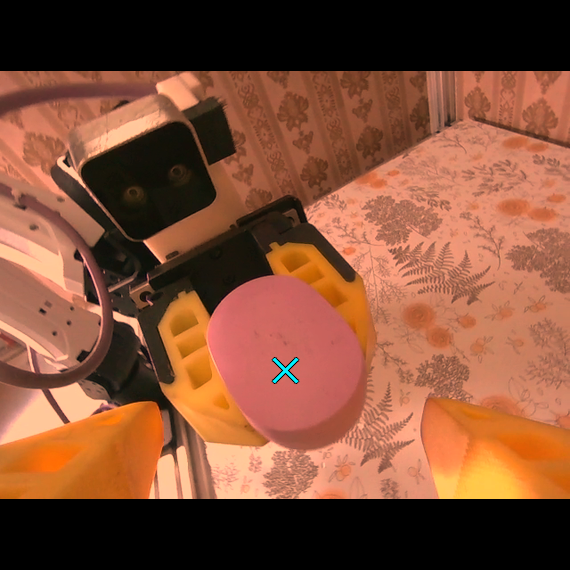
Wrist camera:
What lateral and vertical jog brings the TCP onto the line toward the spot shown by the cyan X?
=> Left by 2 mm, up by 5 mm.
